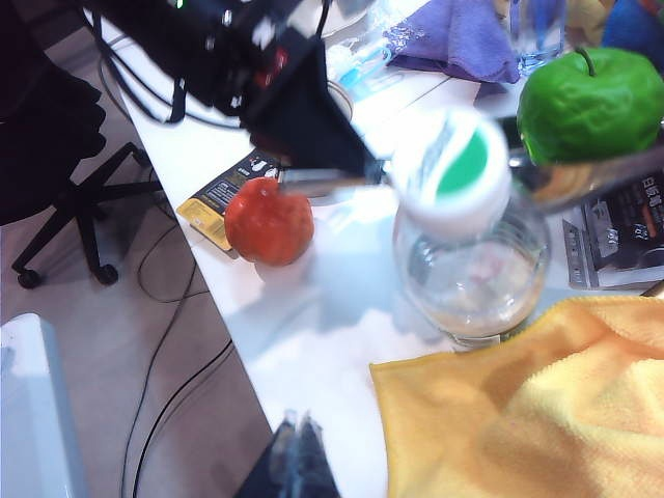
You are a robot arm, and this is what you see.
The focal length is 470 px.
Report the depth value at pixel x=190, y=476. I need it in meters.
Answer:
1.185
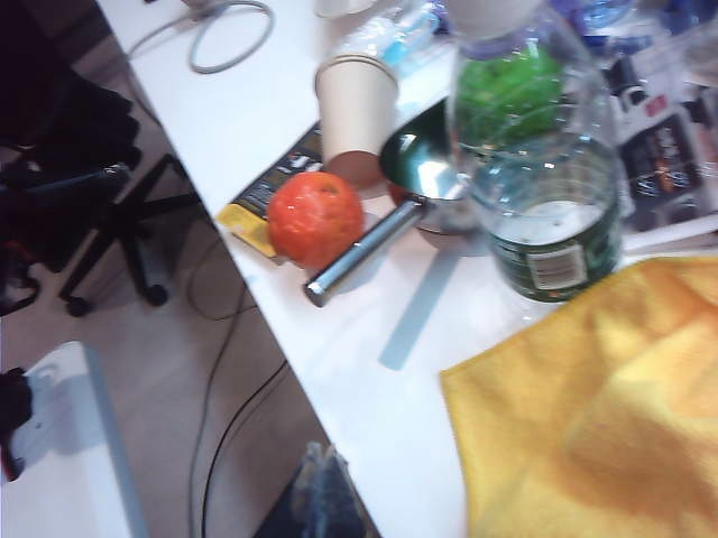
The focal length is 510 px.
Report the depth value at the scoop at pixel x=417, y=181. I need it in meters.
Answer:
0.392
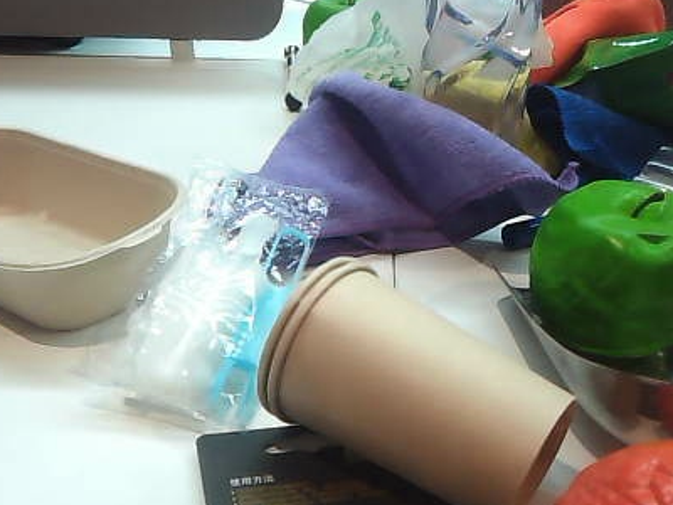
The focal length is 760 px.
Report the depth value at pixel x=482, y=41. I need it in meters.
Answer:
0.429
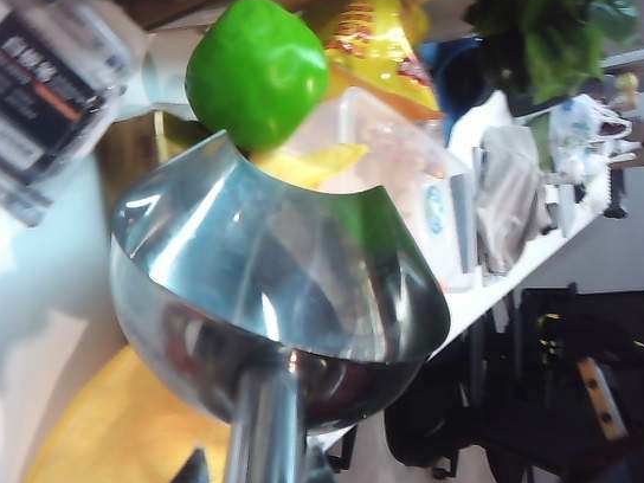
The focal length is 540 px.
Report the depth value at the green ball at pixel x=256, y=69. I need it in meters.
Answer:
0.281
